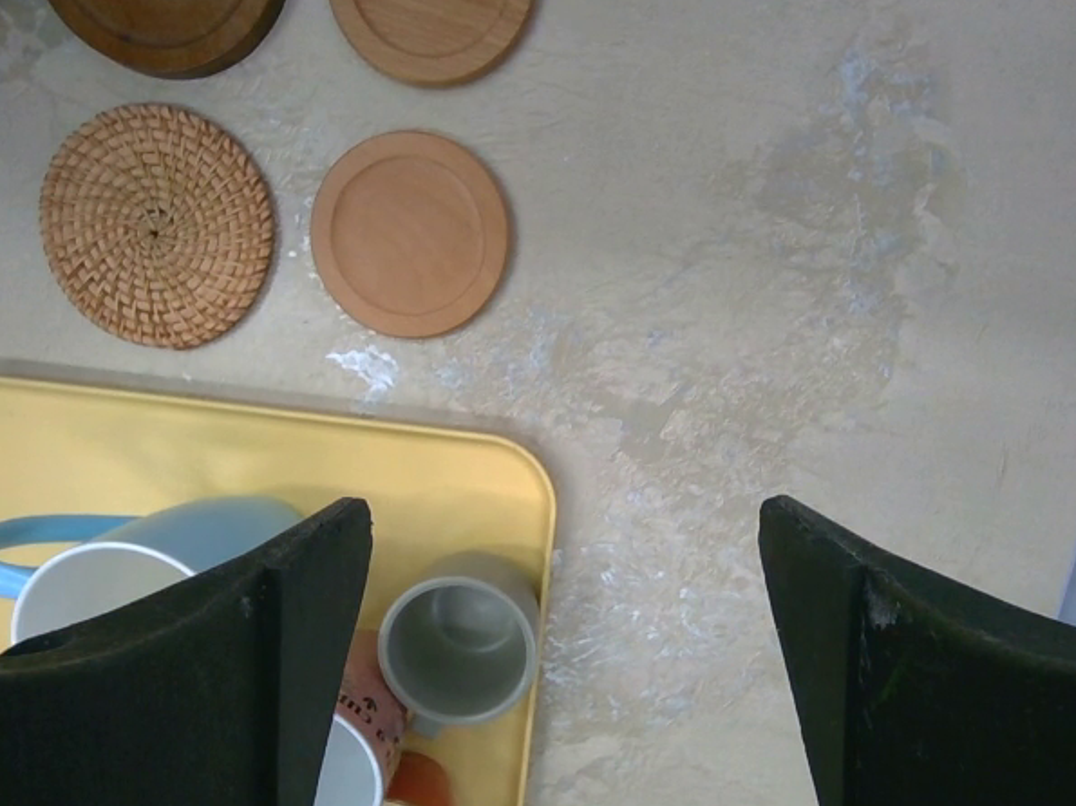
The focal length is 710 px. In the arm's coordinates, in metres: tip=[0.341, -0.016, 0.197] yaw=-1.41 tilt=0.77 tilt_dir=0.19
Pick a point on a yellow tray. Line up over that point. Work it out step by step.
Yellow tray: at (60, 447)
Spot straight below the gripper: (579, 417)
Gap right in the image ≈ -0.251 m
Gap up in the image ≈ -0.014 m
Image right, in the arm's axes = (cos(yaw), sin(yaw)) = (cos(-1.41), sin(-1.41)) = (0.160, -0.987)
Image up, in the arm's axes = (-sin(yaw), cos(yaw)) = (0.987, 0.160)
Move = gap right × image right + gap up × image up = -0.251 × (0.160, -0.987) + (-0.014) × (0.987, 0.160) = (-0.054, 0.245) m
New position = tip + move = (0.341, -0.016) + (-0.054, 0.245) = (0.287, 0.229) m
Length of the move = √((-0.054)² + 0.245²) = 0.251 m
Lined up before the move (within 0.02 m)? 0.251 ≥ 0.02, so no
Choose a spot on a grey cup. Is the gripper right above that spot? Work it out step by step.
Grey cup: at (462, 631)
Spot straight below the gripper: (579, 417)
Gap right in the image ≈ -0.056 m
Gap up in the image ≈ -0.103 m
Image right, in the arm's axes = (cos(yaw), sin(yaw)) = (cos(-1.41), sin(-1.41)) = (0.160, -0.987)
Image up, in the arm's axes = (-sin(yaw), cos(yaw)) = (0.987, 0.160)
Move = gap right × image right + gap up × image up = -0.056 × (0.160, -0.987) + (-0.103) × (0.987, 0.160) = (-0.111, 0.039) m
New position = tip + move = (0.341, -0.016) + (-0.111, 0.039) = (0.230, 0.023) m
Length of the move = √((-0.111)² + 0.039²) = 0.118 m
Lined up (within 0.02 m)? 0.118 ≥ 0.02, so no
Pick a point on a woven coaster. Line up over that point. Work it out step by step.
Woven coaster: at (156, 217)
Spot straight below the gripper: (579, 417)
Gap right in the image ≈ -0.192 m
Gap up in the image ≈ 0.092 m
Image right, in the arm's axes = (cos(yaw), sin(yaw)) = (cos(-1.41), sin(-1.41)) = (0.160, -0.987)
Image up, in the arm's axes = (-sin(yaw), cos(yaw)) = (0.987, 0.160)
Move = gap right × image right + gap up × image up = -0.192 × (0.160, -0.987) + 0.092 × (0.987, 0.160) = (0.060, 0.204) m
New position = tip + move = (0.341, -0.016) + (0.060, 0.204) = (0.401, 0.188) m
Length of the move = √(0.060² + 0.204²) = 0.213 m
Lined up before the move (within 0.02 m)? 0.213 ≥ 0.02, so no
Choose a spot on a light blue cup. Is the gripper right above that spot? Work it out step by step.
Light blue cup: at (129, 559)
Spot straight below the gripper: (579, 417)
Gap right in the image ≈ -0.160 m
Gap up in the image ≈ -0.041 m
Image right, in the arm's axes = (cos(yaw), sin(yaw)) = (cos(-1.41), sin(-1.41)) = (0.160, -0.987)
Image up, in the arm's axes = (-sin(yaw), cos(yaw)) = (0.987, 0.160)
Move = gap right × image right + gap up × image up = -0.160 × (0.160, -0.987) + (-0.041) × (0.987, 0.160) = (-0.066, 0.151) m
New position = tip + move = (0.341, -0.016) + (-0.066, 0.151) = (0.275, 0.135) m
Length of the move = √((-0.066)² + 0.151²) = 0.165 m
Lined up (within 0.02 m)? 0.165 ≥ 0.02, so no
